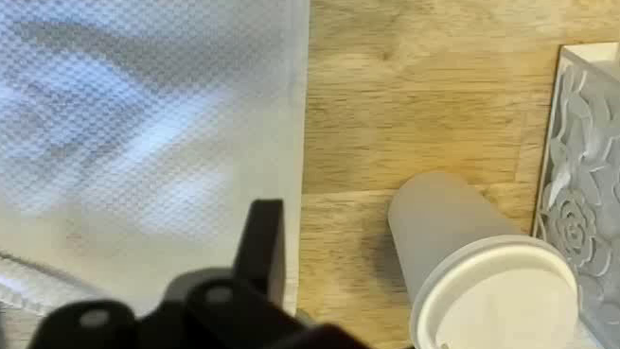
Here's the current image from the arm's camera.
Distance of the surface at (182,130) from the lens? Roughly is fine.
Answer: 397 mm
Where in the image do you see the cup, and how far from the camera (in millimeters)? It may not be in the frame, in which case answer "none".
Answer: (441,220), 392 mm
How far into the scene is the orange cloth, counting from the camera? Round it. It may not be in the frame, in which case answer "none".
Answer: none
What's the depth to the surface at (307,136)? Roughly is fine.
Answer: 419 mm
